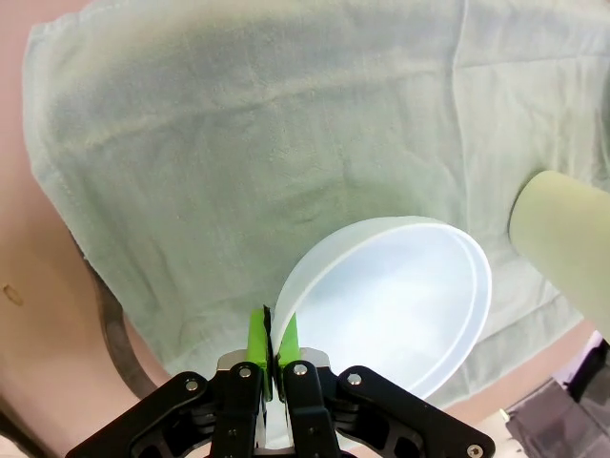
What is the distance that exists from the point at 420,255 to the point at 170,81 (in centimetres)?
13.9

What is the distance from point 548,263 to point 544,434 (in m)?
3.210

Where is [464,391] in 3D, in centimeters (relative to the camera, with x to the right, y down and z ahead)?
(14.4, 13.5, 25.5)

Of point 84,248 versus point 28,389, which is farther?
point 28,389

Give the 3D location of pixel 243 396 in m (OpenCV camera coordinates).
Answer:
(-0.016, 0.047, 0.094)

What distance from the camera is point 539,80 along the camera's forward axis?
17.3cm

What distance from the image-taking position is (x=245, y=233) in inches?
6.83

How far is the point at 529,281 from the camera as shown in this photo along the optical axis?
0.809ft

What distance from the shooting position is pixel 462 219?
0.654ft

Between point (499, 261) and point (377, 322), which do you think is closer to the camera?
point (377, 322)

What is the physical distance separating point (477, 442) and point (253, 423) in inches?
2.45

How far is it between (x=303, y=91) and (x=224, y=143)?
4.4 centimetres

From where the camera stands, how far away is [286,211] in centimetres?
17.4

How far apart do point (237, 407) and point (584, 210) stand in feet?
0.644

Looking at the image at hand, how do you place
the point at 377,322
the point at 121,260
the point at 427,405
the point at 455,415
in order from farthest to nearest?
the point at 455,415 > the point at 377,322 > the point at 121,260 > the point at 427,405

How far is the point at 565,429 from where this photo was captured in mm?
2050

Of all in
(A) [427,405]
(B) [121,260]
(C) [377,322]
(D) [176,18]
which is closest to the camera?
(A) [427,405]

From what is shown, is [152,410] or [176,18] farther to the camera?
[176,18]

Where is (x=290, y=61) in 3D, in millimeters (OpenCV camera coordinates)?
(-3, -79, 143)

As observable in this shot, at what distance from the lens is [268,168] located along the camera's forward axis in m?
0.163

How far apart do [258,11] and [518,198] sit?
193mm

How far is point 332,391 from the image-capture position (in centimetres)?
10.2

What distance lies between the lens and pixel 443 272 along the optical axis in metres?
0.163
